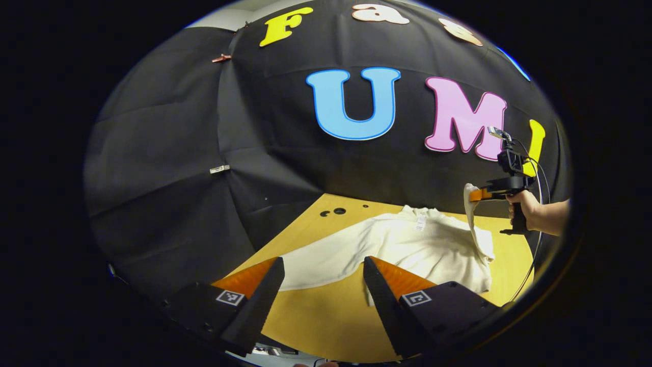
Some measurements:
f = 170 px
**Question:** Estimate how far from the lens the cream short-sleeved garment @ (x=407, y=244) is. I need it in centimetres. Just the number.
**Answer:** 46.2

**Question:** In this picture, how far from the camera is the flat sleeve @ (x=316, y=262) in centimetres? Just the number.
**Answer:** 43.7

**Question:** In this picture, how far from the camera is the point at (x=261, y=212) in centimetres? Just the number.
**Answer:** 79.4

**Question:** What is the distance between the camera and the point at (x=302, y=88) in centimetres? Just the number.
**Answer:** 52.4

**Question:** Depth of the point at (x=417, y=109) from the viewer in centimetres? Just the number.
**Answer:** 42.0

